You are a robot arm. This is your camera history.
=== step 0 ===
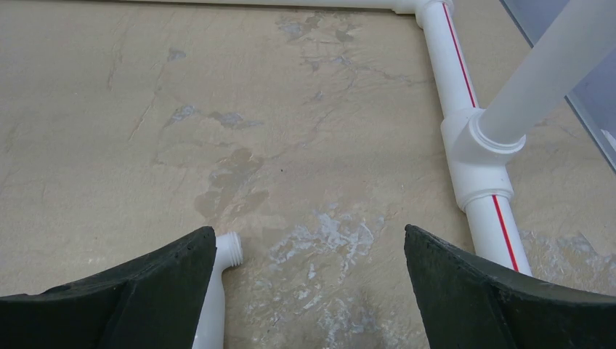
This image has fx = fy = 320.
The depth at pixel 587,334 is 5.0 centimeters.
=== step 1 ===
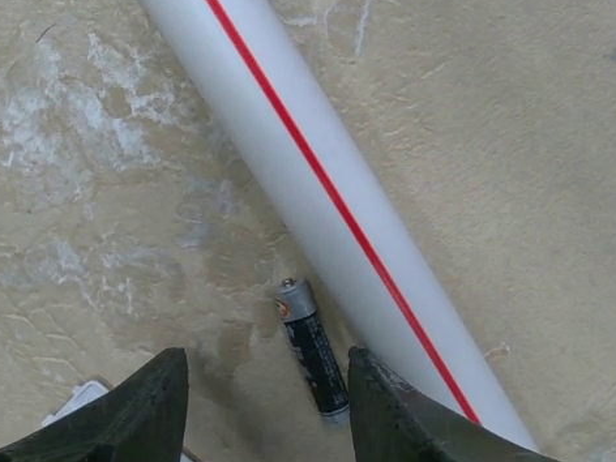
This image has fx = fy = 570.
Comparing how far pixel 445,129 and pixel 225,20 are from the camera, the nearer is pixel 225,20.
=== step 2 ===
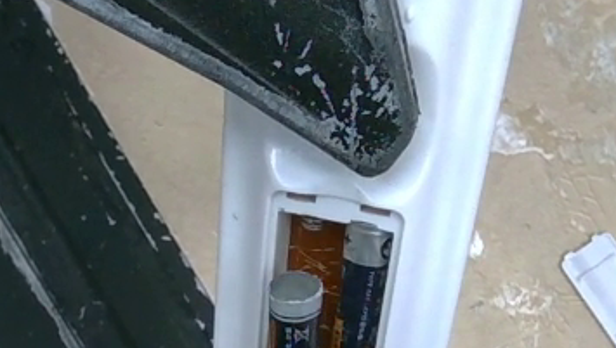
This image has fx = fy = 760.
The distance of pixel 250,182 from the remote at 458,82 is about 4.2 centimeters.
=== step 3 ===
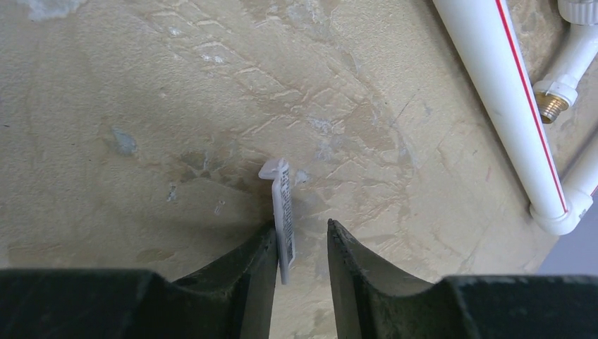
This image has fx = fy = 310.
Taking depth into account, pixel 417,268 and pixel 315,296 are 9.8 centimeters apart.
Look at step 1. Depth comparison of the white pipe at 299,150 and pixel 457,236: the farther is pixel 457,236.
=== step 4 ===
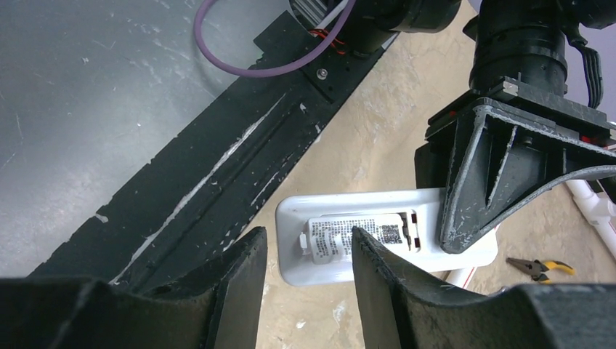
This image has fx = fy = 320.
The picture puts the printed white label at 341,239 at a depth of 16.8 centimeters.
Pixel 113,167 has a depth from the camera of 27.1 centimeters.
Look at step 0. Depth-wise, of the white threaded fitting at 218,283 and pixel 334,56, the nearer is the white threaded fitting at 218,283.
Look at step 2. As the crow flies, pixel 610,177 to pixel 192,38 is 24.1 centimeters.
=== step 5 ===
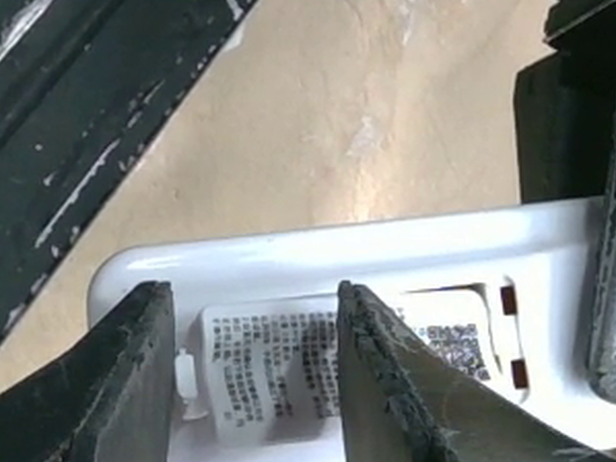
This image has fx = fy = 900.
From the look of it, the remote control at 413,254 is 16.3 centimeters from the camera.
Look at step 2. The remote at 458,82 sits 12.4 centimeters from the camera.
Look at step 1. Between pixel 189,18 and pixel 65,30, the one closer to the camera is pixel 189,18.
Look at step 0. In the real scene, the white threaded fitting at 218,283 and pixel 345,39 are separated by 24.1 centimeters, point to point.
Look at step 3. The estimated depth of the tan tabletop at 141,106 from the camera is 10.3 centimeters.
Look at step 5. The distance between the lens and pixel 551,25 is 21.6 centimeters.
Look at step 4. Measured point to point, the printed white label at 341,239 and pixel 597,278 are 68.1 centimeters apart.
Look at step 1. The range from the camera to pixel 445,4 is 15.5 centimeters.
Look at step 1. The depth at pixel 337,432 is 16.6 centimeters.
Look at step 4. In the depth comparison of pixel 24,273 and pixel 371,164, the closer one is pixel 24,273.
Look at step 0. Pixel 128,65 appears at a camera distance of 26.9 centimeters.
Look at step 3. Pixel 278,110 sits 12.9 centimeters from the camera.
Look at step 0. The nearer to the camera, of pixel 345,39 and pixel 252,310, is pixel 252,310.
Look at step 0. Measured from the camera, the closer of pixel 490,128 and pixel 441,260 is pixel 441,260.
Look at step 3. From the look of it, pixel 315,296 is 19.3 centimeters from the camera.
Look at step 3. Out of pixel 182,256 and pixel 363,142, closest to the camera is pixel 182,256.
